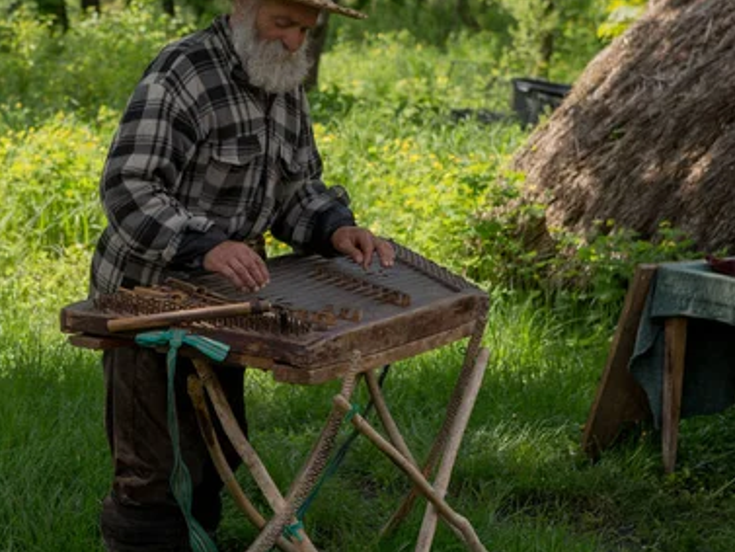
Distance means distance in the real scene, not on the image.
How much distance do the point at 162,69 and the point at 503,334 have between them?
10.5 feet

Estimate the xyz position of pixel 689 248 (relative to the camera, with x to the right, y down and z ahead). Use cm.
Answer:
(158, -14, 669)

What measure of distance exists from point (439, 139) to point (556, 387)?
188 inches

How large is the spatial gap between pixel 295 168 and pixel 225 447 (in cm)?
87

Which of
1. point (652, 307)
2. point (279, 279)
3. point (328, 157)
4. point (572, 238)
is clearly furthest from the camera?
point (328, 157)

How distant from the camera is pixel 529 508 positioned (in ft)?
16.3

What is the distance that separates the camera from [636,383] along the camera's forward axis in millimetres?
5472

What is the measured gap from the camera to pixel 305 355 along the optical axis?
3.01 metres

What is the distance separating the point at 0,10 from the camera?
15983 millimetres

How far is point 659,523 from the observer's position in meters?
4.86

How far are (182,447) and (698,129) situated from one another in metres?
4.18

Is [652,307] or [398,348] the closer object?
[398,348]

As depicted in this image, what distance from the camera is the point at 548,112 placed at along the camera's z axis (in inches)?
397

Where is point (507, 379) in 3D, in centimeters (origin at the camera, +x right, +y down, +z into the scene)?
(62, 46, 603)

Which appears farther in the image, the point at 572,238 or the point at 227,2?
the point at 227,2

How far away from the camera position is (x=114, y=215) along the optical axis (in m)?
3.49

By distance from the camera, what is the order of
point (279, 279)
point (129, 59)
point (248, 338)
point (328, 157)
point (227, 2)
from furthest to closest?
1. point (227, 2)
2. point (129, 59)
3. point (328, 157)
4. point (279, 279)
5. point (248, 338)

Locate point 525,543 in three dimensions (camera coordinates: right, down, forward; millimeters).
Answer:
(484, 820, 4174)

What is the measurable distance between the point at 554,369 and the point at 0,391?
249cm

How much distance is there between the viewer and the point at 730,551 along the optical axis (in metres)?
4.61

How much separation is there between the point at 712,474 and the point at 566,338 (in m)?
1.52

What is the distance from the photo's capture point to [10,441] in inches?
187

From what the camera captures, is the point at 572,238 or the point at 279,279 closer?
the point at 279,279
